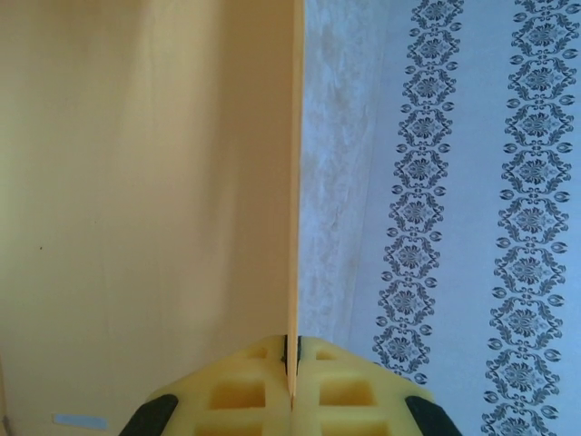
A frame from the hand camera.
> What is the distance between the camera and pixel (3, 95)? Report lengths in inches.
Around 3.5in.
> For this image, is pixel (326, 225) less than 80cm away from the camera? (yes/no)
Yes.
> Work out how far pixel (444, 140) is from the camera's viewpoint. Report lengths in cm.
Around 47.8cm.
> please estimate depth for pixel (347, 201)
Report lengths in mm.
Around 433mm.
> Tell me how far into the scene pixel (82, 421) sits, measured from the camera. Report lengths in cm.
Around 10.9cm.
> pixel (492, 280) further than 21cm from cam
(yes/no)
Yes.
